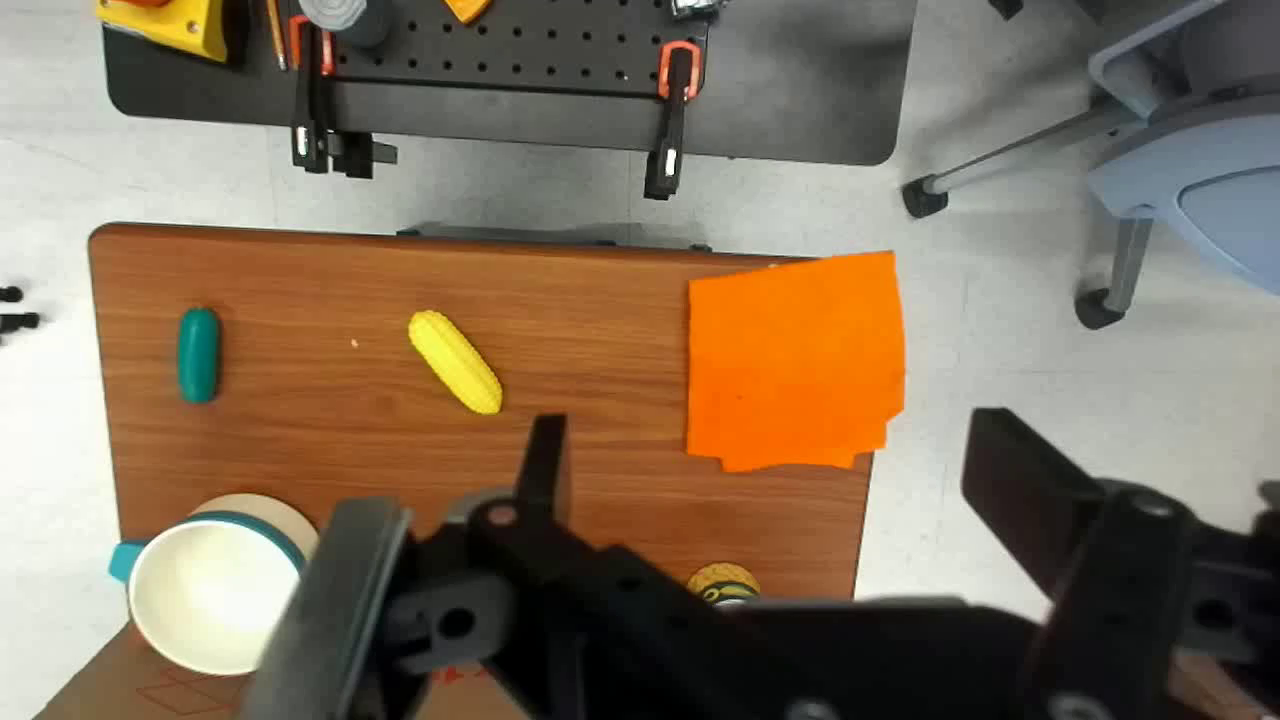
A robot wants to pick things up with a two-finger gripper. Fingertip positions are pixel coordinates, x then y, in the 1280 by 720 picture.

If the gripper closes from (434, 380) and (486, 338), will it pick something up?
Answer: Yes

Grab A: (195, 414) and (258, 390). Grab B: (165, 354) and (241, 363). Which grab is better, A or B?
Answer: B

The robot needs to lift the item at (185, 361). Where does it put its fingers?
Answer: [[173, 351], [234, 358]]

